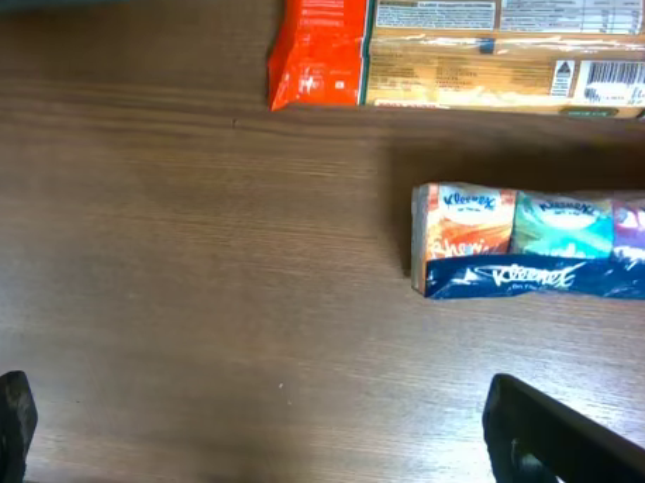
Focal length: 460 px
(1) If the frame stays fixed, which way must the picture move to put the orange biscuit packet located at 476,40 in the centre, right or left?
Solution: Left.
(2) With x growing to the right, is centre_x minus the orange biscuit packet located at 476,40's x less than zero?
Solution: Yes.
